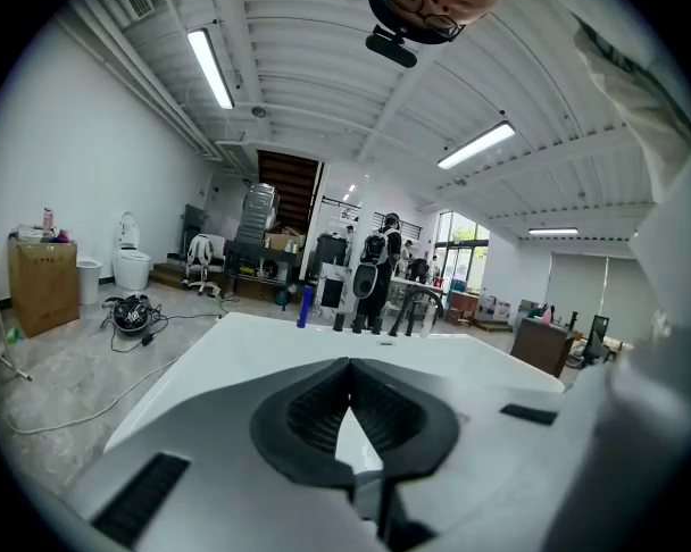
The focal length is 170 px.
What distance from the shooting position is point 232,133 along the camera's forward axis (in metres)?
2.27

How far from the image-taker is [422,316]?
11.772 ft

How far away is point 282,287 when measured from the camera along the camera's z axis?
8.909ft

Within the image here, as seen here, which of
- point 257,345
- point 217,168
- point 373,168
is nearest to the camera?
point 257,345

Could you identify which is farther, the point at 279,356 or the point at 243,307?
the point at 243,307

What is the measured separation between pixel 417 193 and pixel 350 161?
1.53 metres

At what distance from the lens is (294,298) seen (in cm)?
295.1

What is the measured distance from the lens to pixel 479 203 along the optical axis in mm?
3284

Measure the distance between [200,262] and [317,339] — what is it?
8.160 feet

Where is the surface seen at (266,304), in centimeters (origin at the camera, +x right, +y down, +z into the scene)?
(-124.1, 46.0, 255.1)

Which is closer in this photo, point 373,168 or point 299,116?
point 299,116

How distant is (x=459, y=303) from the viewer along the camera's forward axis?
3.61 meters

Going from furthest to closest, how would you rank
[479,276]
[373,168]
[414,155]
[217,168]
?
[479,276]
[217,168]
[373,168]
[414,155]

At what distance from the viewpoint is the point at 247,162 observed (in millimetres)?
3270

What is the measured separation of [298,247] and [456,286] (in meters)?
5.51

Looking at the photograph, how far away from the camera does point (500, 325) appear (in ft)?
12.32

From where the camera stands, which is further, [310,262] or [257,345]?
[310,262]

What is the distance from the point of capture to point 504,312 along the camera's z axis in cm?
407.8

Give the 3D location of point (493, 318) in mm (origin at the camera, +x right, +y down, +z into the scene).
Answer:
(4529, 1328, 4229)

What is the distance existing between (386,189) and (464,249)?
3.52 meters

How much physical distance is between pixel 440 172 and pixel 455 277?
4.23m

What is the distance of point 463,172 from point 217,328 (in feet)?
12.62

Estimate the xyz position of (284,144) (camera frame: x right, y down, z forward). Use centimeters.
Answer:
(-108.2, -233.1, 250.8)
